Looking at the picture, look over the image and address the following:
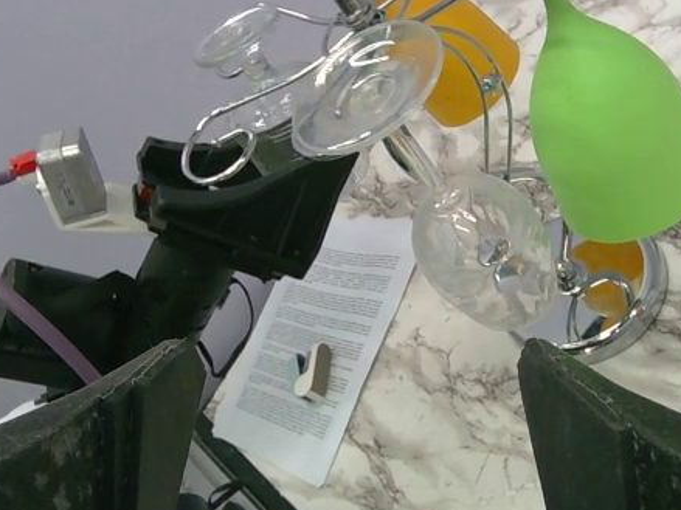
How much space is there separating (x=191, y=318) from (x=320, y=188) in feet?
0.398

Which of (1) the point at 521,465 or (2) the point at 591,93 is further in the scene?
(1) the point at 521,465

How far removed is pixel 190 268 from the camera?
0.383 m

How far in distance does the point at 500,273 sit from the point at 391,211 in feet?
1.493

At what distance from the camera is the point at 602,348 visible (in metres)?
0.474

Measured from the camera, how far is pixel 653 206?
296 millimetres

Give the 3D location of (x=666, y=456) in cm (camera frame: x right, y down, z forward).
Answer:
(4.1, 2.5, 7.2)

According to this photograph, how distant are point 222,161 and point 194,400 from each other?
0.937 ft

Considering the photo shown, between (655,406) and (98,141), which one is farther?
(98,141)

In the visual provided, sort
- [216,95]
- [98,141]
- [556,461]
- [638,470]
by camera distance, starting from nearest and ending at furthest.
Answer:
[638,470], [556,461], [98,141], [216,95]

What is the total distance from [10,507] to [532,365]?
0.101 meters

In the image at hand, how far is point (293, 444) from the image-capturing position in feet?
2.139

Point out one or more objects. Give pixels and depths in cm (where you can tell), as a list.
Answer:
- rack (647, 307): 46.4 cm
- green glass (608, 134)

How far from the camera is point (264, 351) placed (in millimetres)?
759

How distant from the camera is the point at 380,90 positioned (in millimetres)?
240

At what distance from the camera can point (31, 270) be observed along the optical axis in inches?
14.44

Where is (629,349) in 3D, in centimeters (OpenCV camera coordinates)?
(23.1, 7.6, 47.0)

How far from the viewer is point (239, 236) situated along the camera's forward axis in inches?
14.08
